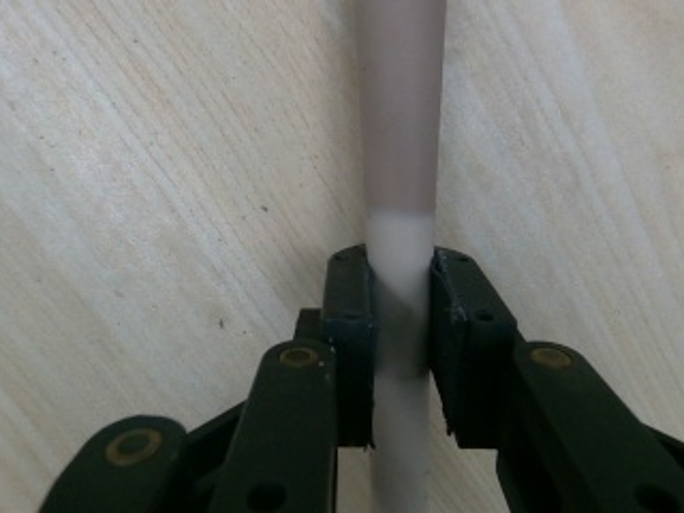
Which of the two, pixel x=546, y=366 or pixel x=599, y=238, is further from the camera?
pixel x=599, y=238
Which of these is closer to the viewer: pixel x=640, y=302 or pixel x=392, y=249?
pixel x=392, y=249
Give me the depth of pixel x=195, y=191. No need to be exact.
11 cm
